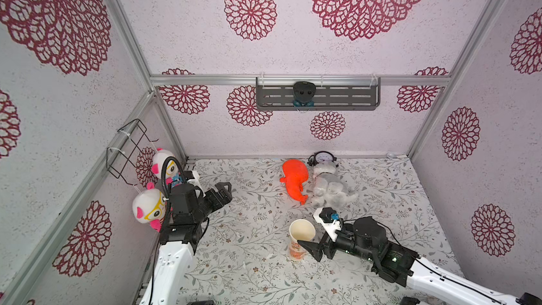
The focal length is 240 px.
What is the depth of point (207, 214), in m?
0.68
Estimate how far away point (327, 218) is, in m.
0.58
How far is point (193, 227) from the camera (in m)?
0.58
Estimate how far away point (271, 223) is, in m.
1.00
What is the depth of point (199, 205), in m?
0.68
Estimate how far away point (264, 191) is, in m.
1.10
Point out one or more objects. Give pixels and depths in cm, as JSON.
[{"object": "small alarm clock", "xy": [319, 156], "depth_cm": 121.6}, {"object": "black wire basket", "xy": [123, 157], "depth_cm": 76.9}]
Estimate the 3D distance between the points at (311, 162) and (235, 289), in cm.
66.9
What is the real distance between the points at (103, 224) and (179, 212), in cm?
33.7
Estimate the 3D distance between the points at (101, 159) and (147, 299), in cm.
49.5
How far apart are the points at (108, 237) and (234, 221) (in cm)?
42.5
